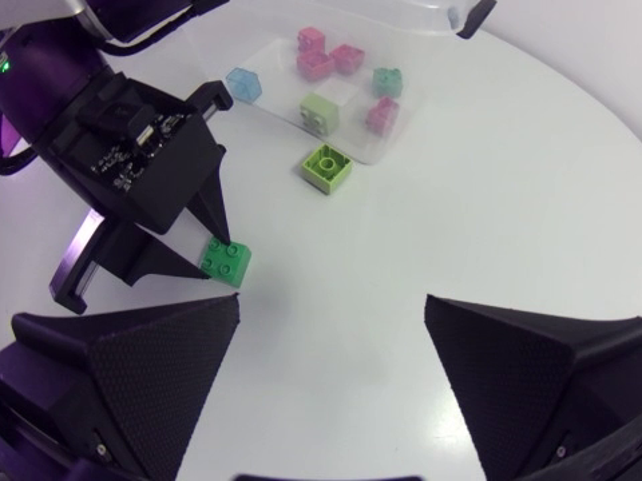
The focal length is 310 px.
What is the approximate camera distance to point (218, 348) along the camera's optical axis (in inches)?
3.53

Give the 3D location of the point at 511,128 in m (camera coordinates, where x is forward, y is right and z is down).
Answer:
(0.297, 0.229, -0.133)

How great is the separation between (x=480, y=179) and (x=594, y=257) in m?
0.169

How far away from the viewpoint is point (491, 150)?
0.933 ft

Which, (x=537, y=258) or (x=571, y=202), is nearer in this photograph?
(x=537, y=258)

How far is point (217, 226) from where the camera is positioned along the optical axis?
0.675 ft

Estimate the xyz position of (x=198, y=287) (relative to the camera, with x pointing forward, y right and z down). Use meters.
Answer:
(0.239, -0.102, 0.040)

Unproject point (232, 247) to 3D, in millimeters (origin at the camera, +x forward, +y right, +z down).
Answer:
(230, -69, 6)

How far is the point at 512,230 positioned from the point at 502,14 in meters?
0.414

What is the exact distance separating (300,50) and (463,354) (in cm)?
20.9

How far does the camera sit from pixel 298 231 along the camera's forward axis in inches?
10.03

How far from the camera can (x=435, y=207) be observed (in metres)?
0.260

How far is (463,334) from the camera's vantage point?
0.077 meters

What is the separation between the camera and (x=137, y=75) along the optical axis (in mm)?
351

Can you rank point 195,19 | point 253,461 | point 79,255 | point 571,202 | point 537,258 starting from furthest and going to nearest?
point 571,202 > point 537,258 > point 195,19 > point 253,461 > point 79,255

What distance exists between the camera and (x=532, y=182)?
270mm

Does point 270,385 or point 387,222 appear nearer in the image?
point 270,385

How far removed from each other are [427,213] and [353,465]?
222 millimetres

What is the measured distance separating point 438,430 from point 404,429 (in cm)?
2.8

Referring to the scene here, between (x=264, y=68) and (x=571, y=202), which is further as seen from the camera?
(x=571, y=202)

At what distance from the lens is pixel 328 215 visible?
0.260m

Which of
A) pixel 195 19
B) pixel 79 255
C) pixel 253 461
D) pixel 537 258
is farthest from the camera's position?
pixel 537 258

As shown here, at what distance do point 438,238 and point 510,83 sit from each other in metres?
0.289
